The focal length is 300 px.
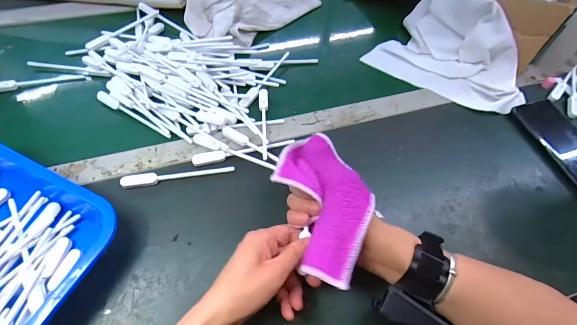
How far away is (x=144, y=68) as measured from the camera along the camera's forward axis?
48.9 cm

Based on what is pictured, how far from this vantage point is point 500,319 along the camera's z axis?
0.971 feet

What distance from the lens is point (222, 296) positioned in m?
0.271

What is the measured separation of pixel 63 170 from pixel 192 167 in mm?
171

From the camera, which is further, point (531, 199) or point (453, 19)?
point (453, 19)

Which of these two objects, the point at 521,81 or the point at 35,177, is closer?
the point at 35,177

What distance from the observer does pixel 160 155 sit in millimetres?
427

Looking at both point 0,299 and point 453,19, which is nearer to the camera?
point 0,299

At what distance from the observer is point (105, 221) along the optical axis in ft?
1.077

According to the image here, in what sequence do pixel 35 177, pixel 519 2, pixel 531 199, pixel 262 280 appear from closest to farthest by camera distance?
pixel 262 280 → pixel 35 177 → pixel 531 199 → pixel 519 2

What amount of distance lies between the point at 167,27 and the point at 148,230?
1.320 ft

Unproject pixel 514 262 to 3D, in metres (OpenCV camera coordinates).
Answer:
(0.281, 0.124, 0.378)

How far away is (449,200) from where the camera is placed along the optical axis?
1.335 ft

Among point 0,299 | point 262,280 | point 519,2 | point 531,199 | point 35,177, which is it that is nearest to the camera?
point 262,280

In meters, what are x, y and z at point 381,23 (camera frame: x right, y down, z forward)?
(0.194, -0.289, 0.632)

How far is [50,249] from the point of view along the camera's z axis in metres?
0.343

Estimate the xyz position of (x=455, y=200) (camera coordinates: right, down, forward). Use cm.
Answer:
(22.4, 5.1, 40.8)

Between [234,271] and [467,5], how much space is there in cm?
55.2

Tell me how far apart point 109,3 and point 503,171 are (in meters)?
0.762

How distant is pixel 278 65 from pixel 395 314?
0.407 m

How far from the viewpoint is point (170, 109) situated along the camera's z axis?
456 millimetres

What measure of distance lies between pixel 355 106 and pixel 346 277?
291 mm

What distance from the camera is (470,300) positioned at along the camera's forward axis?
309mm
